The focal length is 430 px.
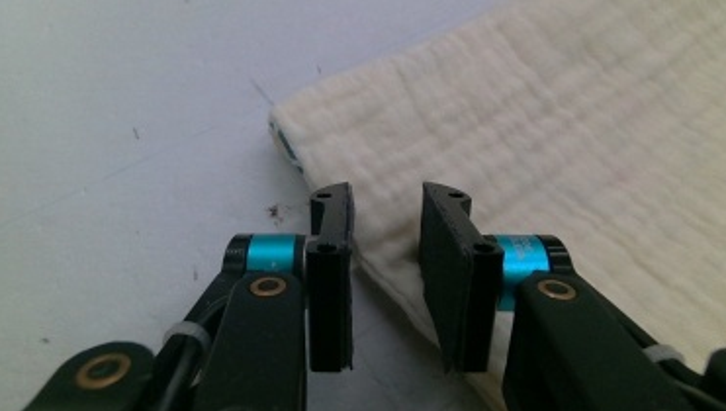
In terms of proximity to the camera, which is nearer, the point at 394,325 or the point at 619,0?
the point at 394,325

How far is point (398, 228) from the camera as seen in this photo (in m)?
0.10

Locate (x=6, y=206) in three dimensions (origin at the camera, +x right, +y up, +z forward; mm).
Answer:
(-108, 0, 123)

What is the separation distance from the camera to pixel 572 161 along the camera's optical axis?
0.377 feet

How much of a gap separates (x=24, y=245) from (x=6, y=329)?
2.4cm

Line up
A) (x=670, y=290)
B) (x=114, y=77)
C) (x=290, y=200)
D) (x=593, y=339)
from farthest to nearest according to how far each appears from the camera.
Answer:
(x=114, y=77)
(x=290, y=200)
(x=670, y=290)
(x=593, y=339)

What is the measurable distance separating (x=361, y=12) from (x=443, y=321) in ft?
0.43

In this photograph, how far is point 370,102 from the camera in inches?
4.46

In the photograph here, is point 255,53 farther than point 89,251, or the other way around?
point 255,53

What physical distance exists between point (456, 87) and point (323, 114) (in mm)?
39

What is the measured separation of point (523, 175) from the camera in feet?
0.36

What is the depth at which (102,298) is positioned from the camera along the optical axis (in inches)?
4.30

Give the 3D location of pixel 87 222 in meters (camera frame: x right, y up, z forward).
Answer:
(-0.081, -0.005, 0.120)

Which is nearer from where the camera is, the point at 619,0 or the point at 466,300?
the point at 466,300

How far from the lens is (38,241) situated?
4.61 inches

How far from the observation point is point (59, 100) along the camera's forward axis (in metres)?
0.14

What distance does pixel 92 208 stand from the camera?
0.403ft

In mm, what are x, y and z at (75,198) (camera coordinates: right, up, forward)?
(-87, 2, 124)

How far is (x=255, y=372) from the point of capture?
51 millimetres

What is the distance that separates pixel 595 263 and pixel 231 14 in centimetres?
15.4

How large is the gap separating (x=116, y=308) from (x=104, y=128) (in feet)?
0.21

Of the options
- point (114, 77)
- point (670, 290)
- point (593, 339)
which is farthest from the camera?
point (114, 77)

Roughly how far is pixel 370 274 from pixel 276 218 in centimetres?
3.8
